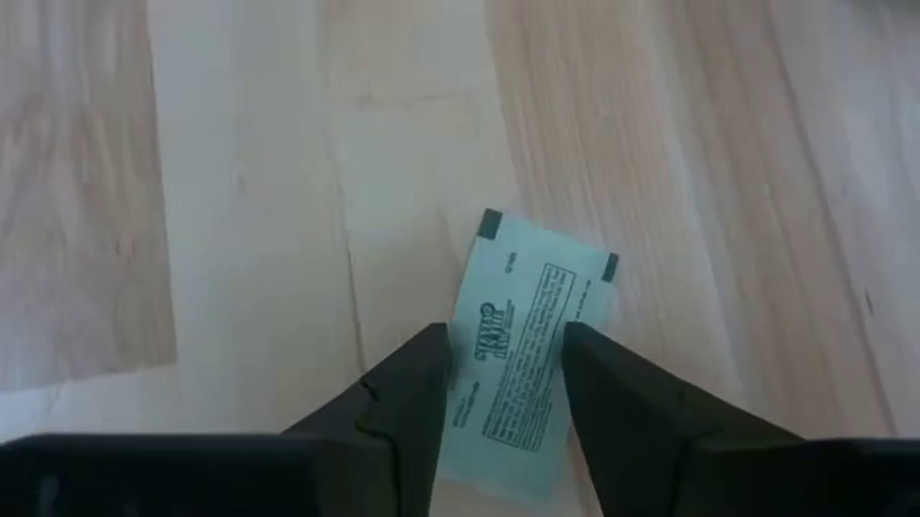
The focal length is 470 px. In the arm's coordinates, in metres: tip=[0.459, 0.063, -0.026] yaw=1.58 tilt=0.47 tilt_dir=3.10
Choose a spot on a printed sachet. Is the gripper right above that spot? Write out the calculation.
Printed sachet: at (521, 352)
Going straight down, the gripper lands at: (507, 341)
Error right in the picture ≈ 0.001 m
Error up in the picture ≈ -0.001 m
Picture right, in the arm's axes = (cos(yaw), sin(yaw)) = (cos(1.58), sin(1.58)) = (-0.009, 1.000)
Picture up, in the arm's axes = (-sin(yaw), cos(yaw)) = (-1.000, -0.009)
Move = error right × picture right + error up × picture up = 0.001 × (-0.009, 1.000) + (-0.001) × (-1.000, -0.009) = (0.001, 0.001) m
New position = tip + move = (0.459, 0.063) + (0.001, 0.001) = (0.460, 0.064) m
Distance to move = √(0.001² + 0.001²) = 0.001 m
Lined up (within 0.02 m)? 0.001 < 0.02, so yes
